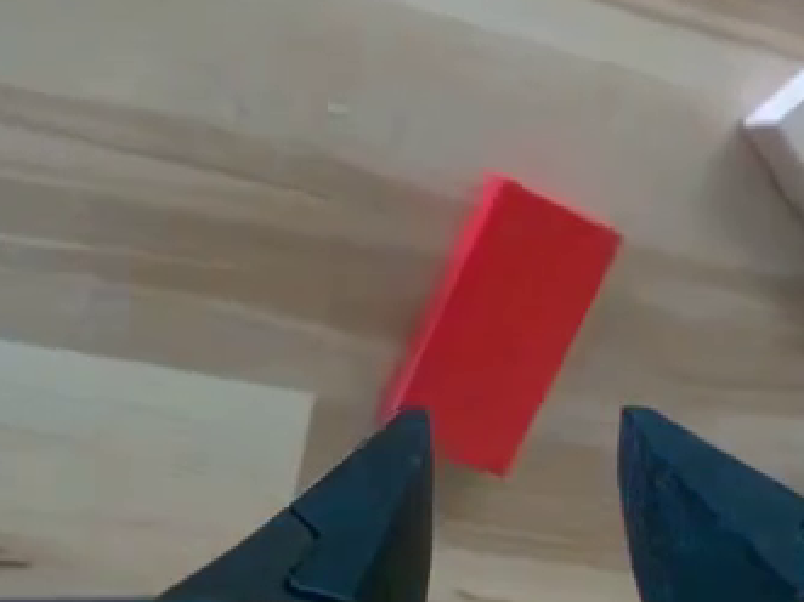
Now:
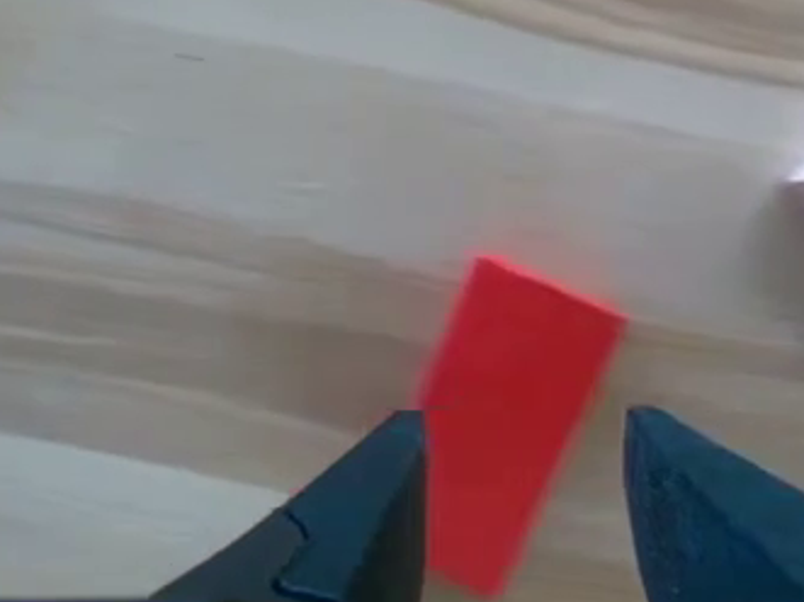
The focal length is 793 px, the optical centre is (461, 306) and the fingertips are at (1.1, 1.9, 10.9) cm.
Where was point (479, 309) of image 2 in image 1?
[499, 228]
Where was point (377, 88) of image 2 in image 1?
[404, 21]
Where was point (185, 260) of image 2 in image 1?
[215, 175]
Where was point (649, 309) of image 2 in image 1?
[632, 227]
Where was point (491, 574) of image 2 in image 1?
[499, 460]
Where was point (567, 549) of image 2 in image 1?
[564, 439]
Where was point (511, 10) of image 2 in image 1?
out of view
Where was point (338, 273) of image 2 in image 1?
[365, 191]
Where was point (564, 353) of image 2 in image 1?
[571, 267]
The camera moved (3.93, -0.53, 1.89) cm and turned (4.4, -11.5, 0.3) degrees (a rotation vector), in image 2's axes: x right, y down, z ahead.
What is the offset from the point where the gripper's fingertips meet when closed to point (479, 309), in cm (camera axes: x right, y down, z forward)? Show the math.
In image 1: (499, 228)
Lens distortion: small
Without the rotation = (499, 228) rotated by (-4.4, 11.5, -0.3) degrees = (662, 287)
Disparity in x = 662 - 479 = 183 px
Pixels from centre = 662 - 461 = 201 px
Depth = (focal length * move right - pixels from centre * move ahead) / disparity = (793 * 3.93 - 201 * 1.89) / 183 = (3116.49 - 379.89) / 183 = 2736.6 / 183 = 15.0 cm
Right of the camera = (x - centre x) * depth / focal length = (479 - 461) * 15.0 / 793 = 0.3 cm
Down from the camera = (y - centre y) * depth / focal length = (309 - 306) * 15.0 / 793 = 0.1 cm
Offset = (right, down, depth) - fingertips = (0.3, 0.1, 15.0) - (1.1, 1.9, 10.9) = (-0.8, -1.8, 4.1) cm
Is that point where the fingertips would close? no
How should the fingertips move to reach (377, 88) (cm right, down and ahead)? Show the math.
In image 1: (404, 21)
Lens distortion: small
Without the rotation = (404, 21) rotated by (-4.4, 11.5, -0.3) degrees = (562, 87)
Disparity in x = 562 - 377 = 185 px
Pixels from centre = 562 - 461 = 101 px
Depth = (focal length * move right - pixels from centre * move ahead) / disparity = (793 * 3.93 - 101 * 1.89) / 185 = (3116.49 - 190.89) / 185 = 2925.6 / 185 = 15.8 cm
Right of the camera = (x - centre x) * depth / focal length = (377 - 461) * 15.8 / 793 = -1.7 cm
Down from the camera = (y - centre y) * depth / focal length = (88 - 306) * 15.8 / 793 = -4.3 cm
Offset = (right, down, depth) - fingertips = (-1.7, -4.3, 15.8) - (1.1, 1.9, 10.9) = (-2.8, -6.2, 4.9) cm
Is that point where the fingertips would close? no
